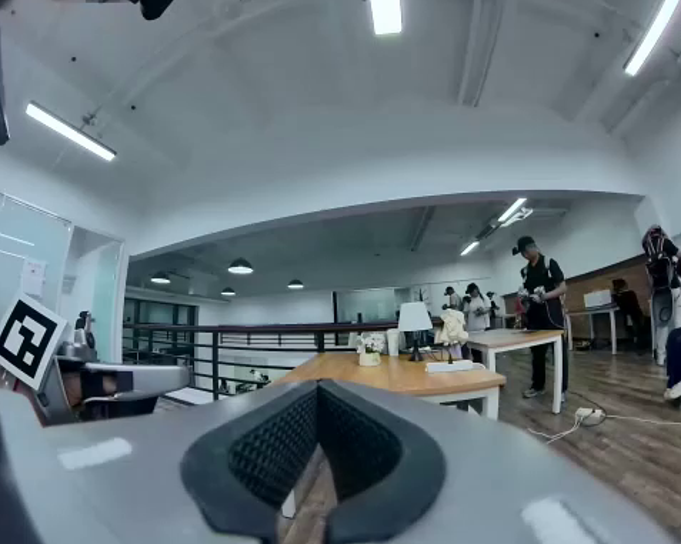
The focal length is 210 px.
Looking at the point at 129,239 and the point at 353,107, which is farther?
the point at 129,239

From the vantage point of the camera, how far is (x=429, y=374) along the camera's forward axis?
925 mm

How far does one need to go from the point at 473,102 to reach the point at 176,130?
392.6cm

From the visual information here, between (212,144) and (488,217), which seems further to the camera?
(488,217)

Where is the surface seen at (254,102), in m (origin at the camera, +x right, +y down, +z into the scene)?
(-1.023, -2.135, 2.152)

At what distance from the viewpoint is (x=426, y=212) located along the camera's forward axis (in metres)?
4.647

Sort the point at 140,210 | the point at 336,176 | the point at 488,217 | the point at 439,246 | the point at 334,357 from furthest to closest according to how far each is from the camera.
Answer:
the point at 439,246, the point at 488,217, the point at 140,210, the point at 336,176, the point at 334,357

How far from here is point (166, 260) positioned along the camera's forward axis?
16.265ft

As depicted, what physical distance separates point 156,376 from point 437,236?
6.746 metres

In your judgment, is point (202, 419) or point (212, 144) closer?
point (202, 419)

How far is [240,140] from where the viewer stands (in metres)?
2.540

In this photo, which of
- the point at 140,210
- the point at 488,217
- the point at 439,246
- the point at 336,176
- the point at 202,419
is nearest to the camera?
the point at 202,419

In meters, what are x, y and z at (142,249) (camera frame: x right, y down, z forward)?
(-3.126, -0.378, 2.603)

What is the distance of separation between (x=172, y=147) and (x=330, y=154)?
2491 mm

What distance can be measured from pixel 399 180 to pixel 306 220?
1.054 metres

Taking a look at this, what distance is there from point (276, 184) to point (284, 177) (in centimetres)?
13.0

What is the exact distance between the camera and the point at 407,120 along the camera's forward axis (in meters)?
2.206

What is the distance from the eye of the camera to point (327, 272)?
21.952 feet

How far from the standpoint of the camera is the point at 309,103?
2.288 m

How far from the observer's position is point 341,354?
166.2 cm

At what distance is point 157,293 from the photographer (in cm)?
504.5

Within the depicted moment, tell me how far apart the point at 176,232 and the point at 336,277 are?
4725mm

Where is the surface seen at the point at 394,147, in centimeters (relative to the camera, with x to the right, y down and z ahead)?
(61.2, -135.9, 216.8)
